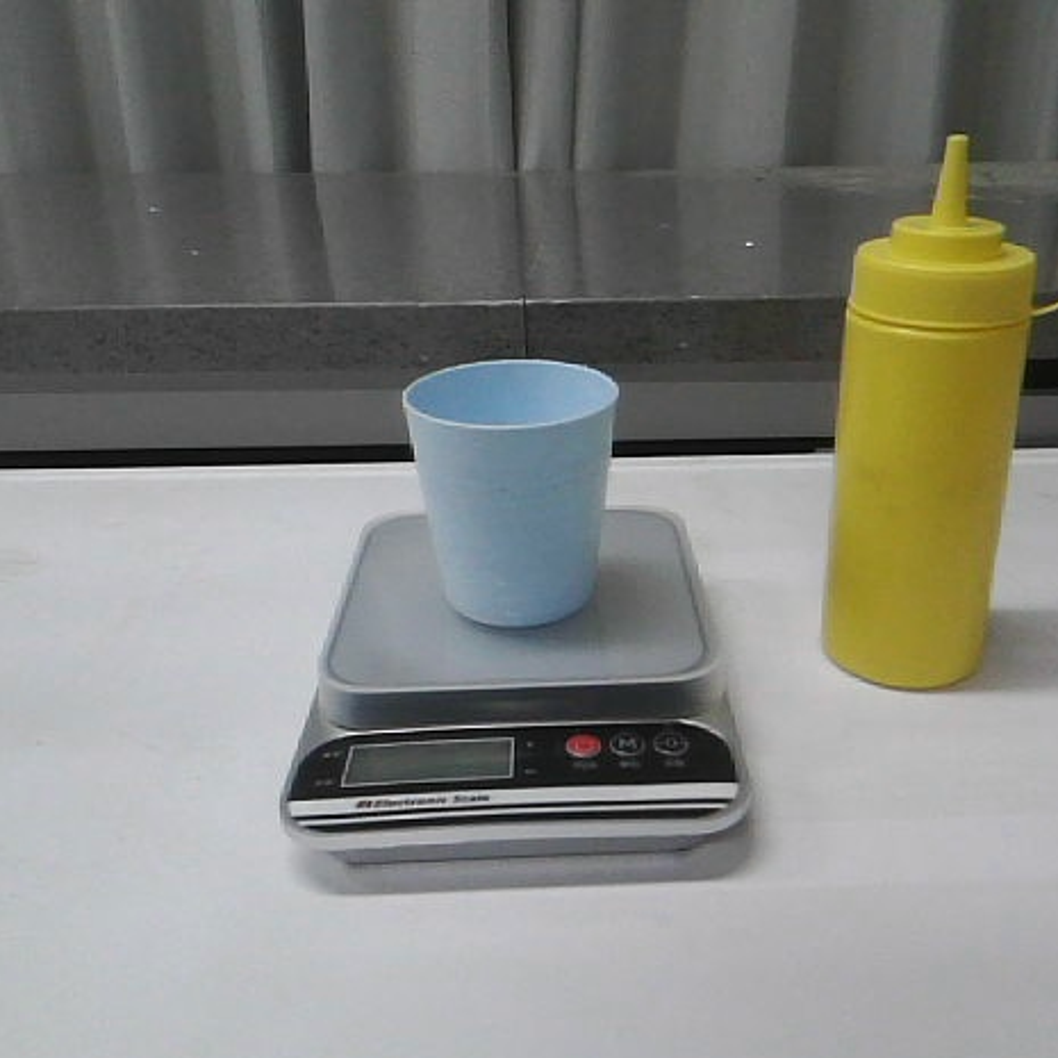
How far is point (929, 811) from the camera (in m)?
0.37
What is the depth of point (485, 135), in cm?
118.5
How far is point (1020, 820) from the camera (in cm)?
36.6
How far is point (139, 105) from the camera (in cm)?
119.6
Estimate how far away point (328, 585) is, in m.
0.53
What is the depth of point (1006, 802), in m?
0.37
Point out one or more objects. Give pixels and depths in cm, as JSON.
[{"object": "grey digital kitchen scale", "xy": [437, 733], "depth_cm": 37.7}]
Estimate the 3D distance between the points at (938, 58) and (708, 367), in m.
0.72
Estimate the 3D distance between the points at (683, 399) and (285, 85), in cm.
76.3
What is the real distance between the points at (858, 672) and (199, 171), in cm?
108.6
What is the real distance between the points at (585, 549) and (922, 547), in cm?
12.3
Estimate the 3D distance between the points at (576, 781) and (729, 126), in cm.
103.2
